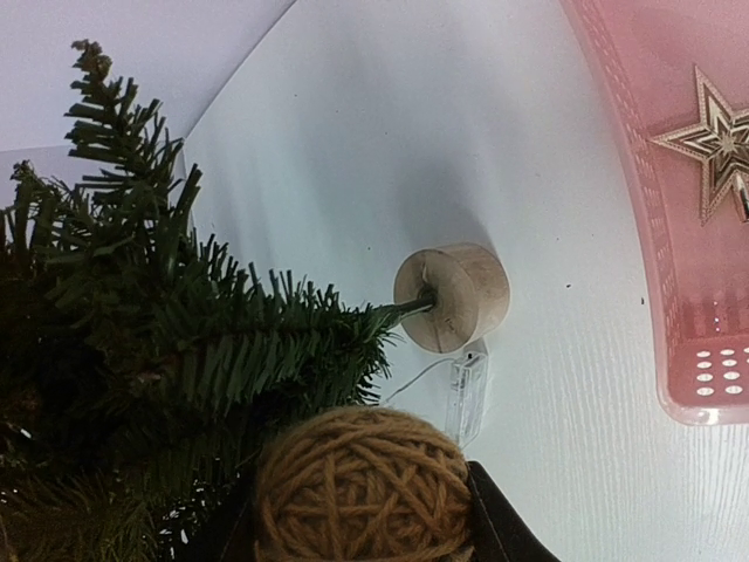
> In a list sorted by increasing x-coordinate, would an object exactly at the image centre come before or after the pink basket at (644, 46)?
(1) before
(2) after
1
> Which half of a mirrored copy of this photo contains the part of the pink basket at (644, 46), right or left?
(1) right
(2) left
2
